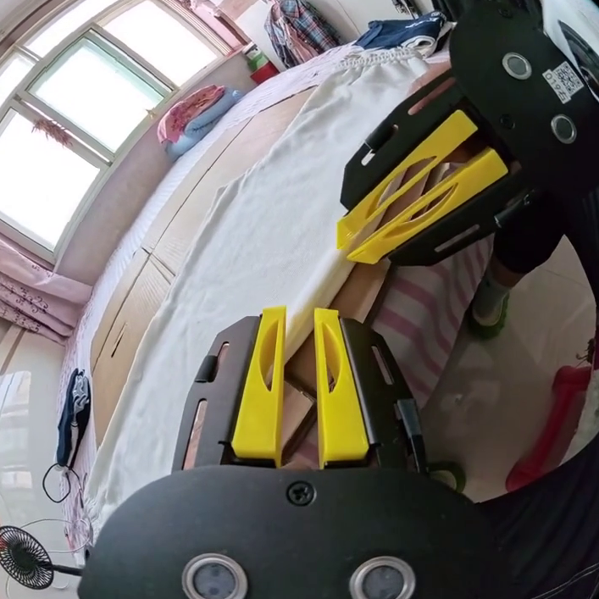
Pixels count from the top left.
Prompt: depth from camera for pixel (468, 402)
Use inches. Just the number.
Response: 25.1

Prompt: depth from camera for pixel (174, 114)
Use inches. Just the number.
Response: 58.8

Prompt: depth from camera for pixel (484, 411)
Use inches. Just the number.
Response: 23.3

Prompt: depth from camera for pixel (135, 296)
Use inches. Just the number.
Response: 26.8

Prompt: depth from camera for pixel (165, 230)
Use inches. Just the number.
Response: 31.1

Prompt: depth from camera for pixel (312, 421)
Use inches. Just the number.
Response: 8.5

